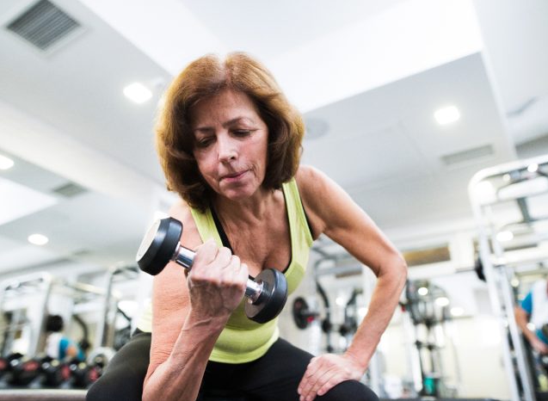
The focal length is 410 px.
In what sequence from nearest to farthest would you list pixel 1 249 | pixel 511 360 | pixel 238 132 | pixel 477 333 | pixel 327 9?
pixel 238 132, pixel 511 360, pixel 327 9, pixel 1 249, pixel 477 333

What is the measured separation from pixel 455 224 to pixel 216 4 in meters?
3.91

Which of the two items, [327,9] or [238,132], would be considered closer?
[238,132]

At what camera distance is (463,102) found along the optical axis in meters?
3.26

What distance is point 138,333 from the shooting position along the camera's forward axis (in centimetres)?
101

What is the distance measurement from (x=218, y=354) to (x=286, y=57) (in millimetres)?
3024

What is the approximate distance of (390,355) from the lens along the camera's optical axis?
937 cm

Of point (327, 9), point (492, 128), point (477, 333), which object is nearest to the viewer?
point (327, 9)

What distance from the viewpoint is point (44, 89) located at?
310cm

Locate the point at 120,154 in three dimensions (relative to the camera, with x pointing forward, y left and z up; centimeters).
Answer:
(395, 147, 44)

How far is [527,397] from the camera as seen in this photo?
2.35 meters

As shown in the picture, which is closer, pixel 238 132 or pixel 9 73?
pixel 238 132

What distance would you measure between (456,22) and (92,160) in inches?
127

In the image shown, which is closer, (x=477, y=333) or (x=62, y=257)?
(x=62, y=257)

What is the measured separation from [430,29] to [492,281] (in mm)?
1779

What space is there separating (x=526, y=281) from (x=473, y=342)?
2.31 metres

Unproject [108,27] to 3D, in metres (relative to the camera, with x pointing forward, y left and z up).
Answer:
(2.52, 1.01, 1.05)

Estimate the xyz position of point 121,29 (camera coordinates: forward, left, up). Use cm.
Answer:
(258, 95, 107)

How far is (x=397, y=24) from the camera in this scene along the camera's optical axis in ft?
9.99

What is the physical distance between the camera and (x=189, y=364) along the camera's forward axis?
649 millimetres

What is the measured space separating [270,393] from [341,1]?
2851mm

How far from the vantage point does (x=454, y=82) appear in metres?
3.00

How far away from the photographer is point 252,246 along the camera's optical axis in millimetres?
1012
